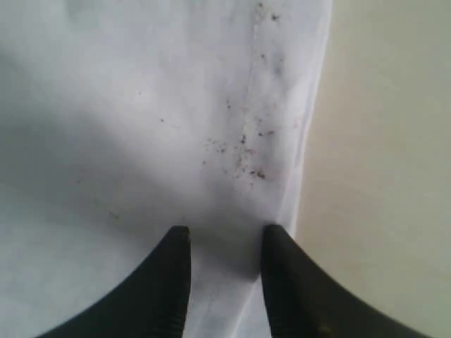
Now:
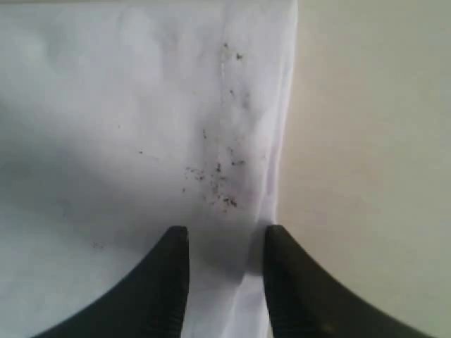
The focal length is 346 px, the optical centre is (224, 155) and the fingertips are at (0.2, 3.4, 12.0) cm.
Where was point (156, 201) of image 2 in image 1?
[173, 174]
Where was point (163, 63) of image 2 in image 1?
[191, 24]
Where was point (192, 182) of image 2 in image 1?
[213, 154]
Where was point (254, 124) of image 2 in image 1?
[288, 92]
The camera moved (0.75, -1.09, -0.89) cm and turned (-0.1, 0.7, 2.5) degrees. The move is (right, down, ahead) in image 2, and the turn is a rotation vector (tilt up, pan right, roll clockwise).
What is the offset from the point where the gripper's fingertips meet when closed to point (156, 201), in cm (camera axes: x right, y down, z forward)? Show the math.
Same point in image 1: (173, 174)
Lens distortion: small
With the camera's turn undone = (173, 174) rotated by (0.1, -0.7, -2.5) degrees = (170, 176)
Disparity in y = 176 - 201 = -25 px
Pixels from centre = 176 - 155 = 21 px
Depth = (focal length × move down - pixels from centre × move ahead) / disparity = (346 × (-1.09) - 21 × (-0.89)) / (-25) = (-377.14 - (-18.69)) / (-25) = -358.45 / (-25) = 14.3 cm
Right of the camera = (x - centre x) × depth / focal length = (156 - 224) × 14.3 / 346 = -2.8 cm
Down from the camera = (y - centre y) × depth / focal length = (201 - 155) × 14.3 / 346 = 1.9 cm
Offset = (right, down, depth) - fingertips = (-2.8, 1.9, 14.3) - (0.2, 3.4, 12.0) = (-3.0, -1.5, 2.3) cm
Between the fingers? no
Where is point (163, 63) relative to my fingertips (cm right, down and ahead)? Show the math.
Same point in image 1: (191, 24)
Lens distortion: small
With the camera's turn undone = (191, 24) rotated by (0.1, -0.7, -2.5) degrees = (181, 25)
Disparity in y = 25 - 63 = -38 px
Pixels from centre = 25 - 155 = -130 px
Depth = (focal length × move down - pixels from centre × move ahead) / disparity = (346 × (-1.09) - (-130) × (-0.89)) / (-38) = (-377.14 - 115.7) / (-38) = -492.84 / (-38) = 13.0 cm
Right of the camera = (x - centre x) × depth / focal length = (163 - 224) × 13.0 / 346 = -2.3 cm
Down from the camera = (y - centre y) × depth / focal length = (63 - 155) × 13.0 / 346 = -3.5 cm
Offset = (right, down, depth) - fingertips = (-2.3, -3.5, 13.0) - (0.2, 3.4, 12.0) = (-2.5, -6.9, 1.0) cm
Between the fingers? no
